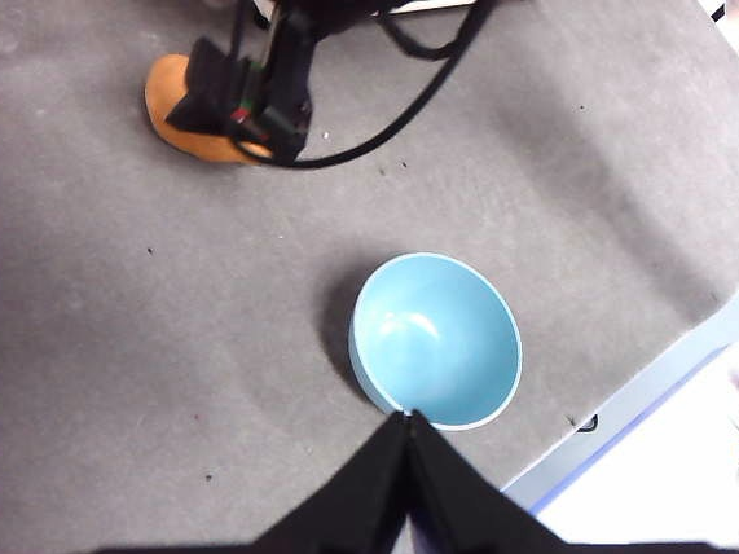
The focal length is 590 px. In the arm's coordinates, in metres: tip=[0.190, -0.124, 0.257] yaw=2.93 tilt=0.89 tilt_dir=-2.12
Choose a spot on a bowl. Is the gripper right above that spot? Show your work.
Bowl: at (435, 335)
Where the gripper would land: (238, 552)
Gap right in the image ≈ 0.122 m
Gap up in the image ≈ 0.149 m
Image right, in the arm's axes = (cos(yaw), sin(yaw)) = (cos(2.93), sin(2.93)) = (-0.978, 0.210)
Image up, in the arm's axes = (-sin(yaw), cos(yaw)) = (-0.210, -0.978)
Move = gap right × image right + gap up × image up = 0.122 × (-0.978, 0.210) + 0.149 × (-0.210, -0.978) = (-0.151, -0.120) m
Goal = tip + move = (0.190, -0.124) + (-0.151, -0.120) = (0.039, -0.244) m
Length of the move = √((-0.151)² + (-0.120)²) = 0.193 m
Lined up (within 0.02 m)? 0.193 ≥ 0.02, so no
